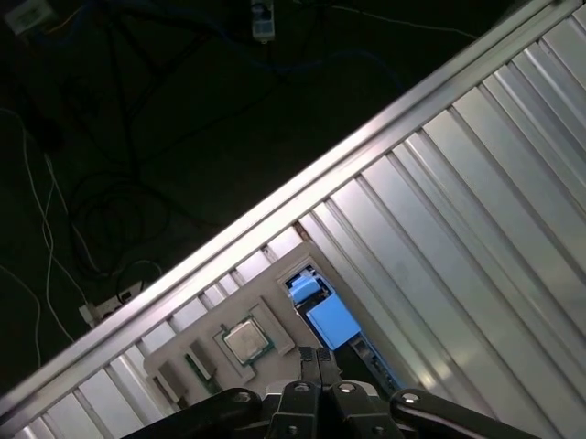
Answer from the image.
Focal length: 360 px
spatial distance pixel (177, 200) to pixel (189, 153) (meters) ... 0.17
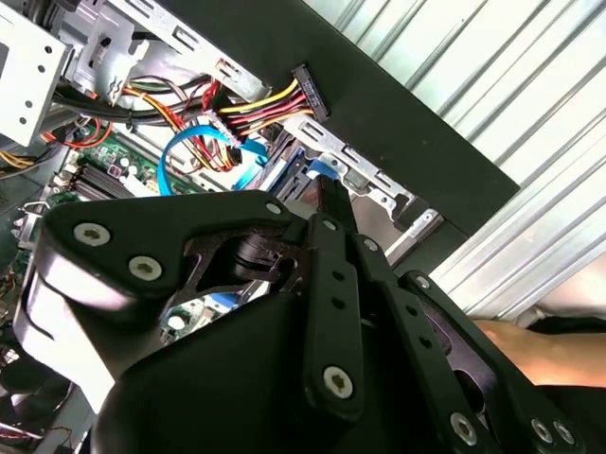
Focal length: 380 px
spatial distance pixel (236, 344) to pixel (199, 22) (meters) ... 0.14
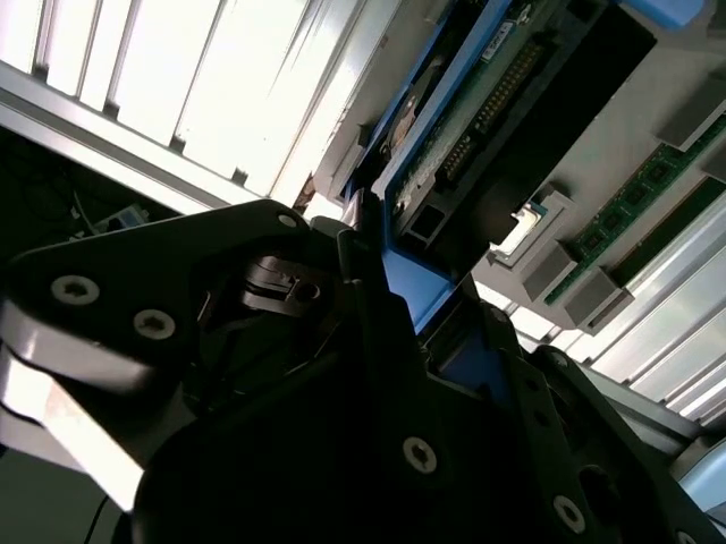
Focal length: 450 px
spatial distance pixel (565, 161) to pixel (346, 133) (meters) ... 0.12
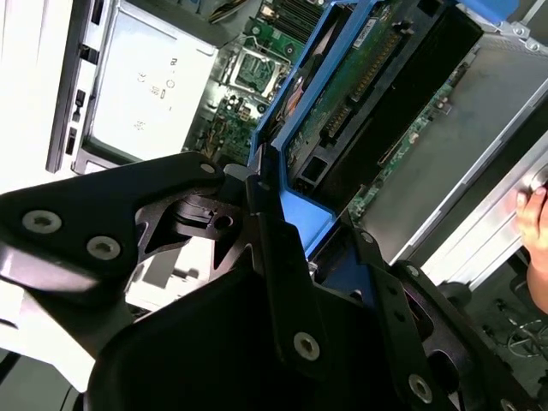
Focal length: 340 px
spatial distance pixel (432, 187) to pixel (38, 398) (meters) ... 1.64
